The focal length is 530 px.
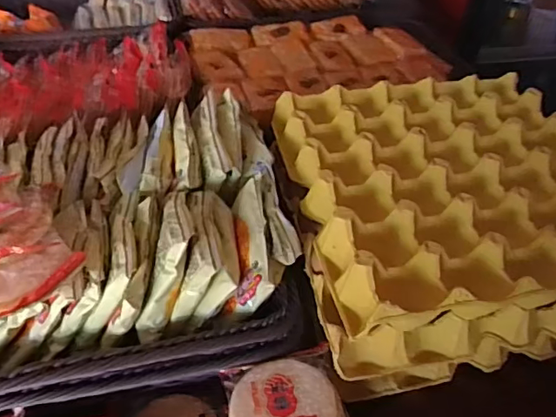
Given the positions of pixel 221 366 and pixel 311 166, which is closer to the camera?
pixel 221 366

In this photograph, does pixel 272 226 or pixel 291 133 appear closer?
pixel 272 226

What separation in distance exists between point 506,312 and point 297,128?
252mm

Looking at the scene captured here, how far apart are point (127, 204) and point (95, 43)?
1.406 feet

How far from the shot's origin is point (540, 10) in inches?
55.96

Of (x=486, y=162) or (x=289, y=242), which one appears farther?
(x=486, y=162)

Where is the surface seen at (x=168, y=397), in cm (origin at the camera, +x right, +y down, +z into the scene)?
(-9.0, 15.6, 43.4)

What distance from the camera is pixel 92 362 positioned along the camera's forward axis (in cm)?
37.8

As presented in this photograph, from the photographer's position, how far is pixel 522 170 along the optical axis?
19.46 inches

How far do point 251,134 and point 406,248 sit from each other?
0.660 feet

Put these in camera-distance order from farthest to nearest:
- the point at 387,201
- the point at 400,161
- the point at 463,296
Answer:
the point at 400,161
the point at 387,201
the point at 463,296

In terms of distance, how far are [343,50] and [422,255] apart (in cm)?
48.9

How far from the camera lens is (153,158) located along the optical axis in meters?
0.484

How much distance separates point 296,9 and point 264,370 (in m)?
0.822

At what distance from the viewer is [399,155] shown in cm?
51.3

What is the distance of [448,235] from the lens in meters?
0.432

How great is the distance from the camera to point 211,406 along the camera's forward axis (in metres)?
0.422

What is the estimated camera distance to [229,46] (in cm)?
78.2

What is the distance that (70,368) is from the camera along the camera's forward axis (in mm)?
375

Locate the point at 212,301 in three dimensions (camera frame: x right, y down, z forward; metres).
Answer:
(-0.049, 0.071, 0.403)

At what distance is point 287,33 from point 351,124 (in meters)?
0.333

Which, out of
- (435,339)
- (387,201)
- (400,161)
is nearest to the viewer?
(435,339)

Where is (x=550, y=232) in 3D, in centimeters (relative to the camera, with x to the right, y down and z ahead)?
(21.3, 1.9, 40.5)
